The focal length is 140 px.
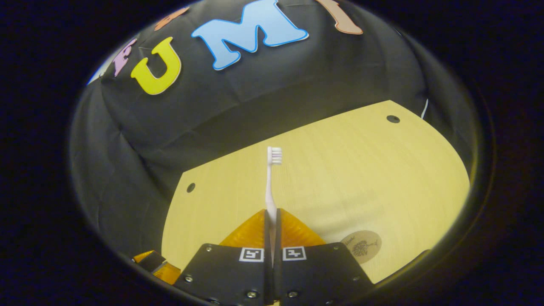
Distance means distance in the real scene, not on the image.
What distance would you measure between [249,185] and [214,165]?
214mm

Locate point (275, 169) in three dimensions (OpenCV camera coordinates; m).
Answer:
(0.020, 0.009, 0.373)

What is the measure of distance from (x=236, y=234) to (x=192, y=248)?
1.026 feet

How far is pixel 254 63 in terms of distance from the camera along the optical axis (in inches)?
12.12

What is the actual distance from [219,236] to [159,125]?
59.6 centimetres

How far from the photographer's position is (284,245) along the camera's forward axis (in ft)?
0.269

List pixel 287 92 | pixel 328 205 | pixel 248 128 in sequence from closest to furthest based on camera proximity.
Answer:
1. pixel 328 205
2. pixel 287 92
3. pixel 248 128

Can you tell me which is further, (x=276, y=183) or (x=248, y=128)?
(x=248, y=128)

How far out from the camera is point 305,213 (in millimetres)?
255

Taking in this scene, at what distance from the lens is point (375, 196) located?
0.692ft

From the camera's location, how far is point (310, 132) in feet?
1.399

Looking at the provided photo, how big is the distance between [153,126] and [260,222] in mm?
709

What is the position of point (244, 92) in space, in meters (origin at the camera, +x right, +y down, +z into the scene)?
(-0.077, -0.270, 0.388)

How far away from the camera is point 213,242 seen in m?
0.264

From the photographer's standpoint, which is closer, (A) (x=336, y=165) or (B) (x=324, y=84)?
(A) (x=336, y=165)

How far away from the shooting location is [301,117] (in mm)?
454

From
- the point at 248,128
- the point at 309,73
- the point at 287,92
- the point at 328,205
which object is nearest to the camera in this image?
the point at 328,205

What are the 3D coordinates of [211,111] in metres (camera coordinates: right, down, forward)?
(-0.206, -0.227, 0.447)

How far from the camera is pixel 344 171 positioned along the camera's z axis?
0.924ft

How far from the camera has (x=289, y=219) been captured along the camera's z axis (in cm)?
12.2

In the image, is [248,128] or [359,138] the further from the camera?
[248,128]

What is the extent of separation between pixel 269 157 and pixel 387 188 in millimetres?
255

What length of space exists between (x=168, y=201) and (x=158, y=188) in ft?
0.457
